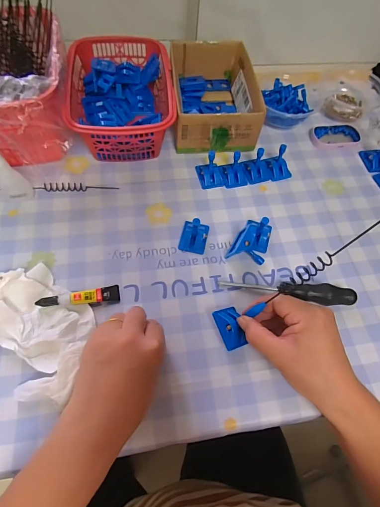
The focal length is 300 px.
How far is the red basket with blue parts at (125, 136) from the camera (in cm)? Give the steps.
Edge pixels: (120, 36), (120, 161)
Physical span across the line of sight ≈ 19.3 cm
Span in the image = 161 − 36 = 125 px
Distance from the camera = focal length × physical span ÷ span in the image = 300 × 19.3 ÷ 125 = 46.3 cm
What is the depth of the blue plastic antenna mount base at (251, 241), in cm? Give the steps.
Edge pixels: (266, 217), (256, 263)
Physical span across the line of sight ≈ 6.1 cm
Span in the image = √((266 − 256)² + (263 − 217)²) = 47 px
Distance from the camera = focal length × physical span ÷ span in the image = 300 × 6.1 ÷ 47 = 38.9 cm
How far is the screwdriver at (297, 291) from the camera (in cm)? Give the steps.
Edge pixels: (220, 281), (355, 303)
Physical span across the line of sight ≈ 16.3 cm
Span in the image = √((355 − 220)² + (303 − 281)²) = 137 px
Distance from the camera = focal length × physical span ÷ span in the image = 300 × 16.3 ÷ 137 = 35.7 cm
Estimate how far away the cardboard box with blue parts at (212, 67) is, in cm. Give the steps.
Edge pixels: (217, 41), (217, 152)
Physical span across the line of sight ≈ 17.9 cm
Span in the image = 152 − 41 = 111 px
Distance from the camera = focal length × physical span ÷ span in the image = 300 × 17.9 ÷ 111 = 48.4 cm
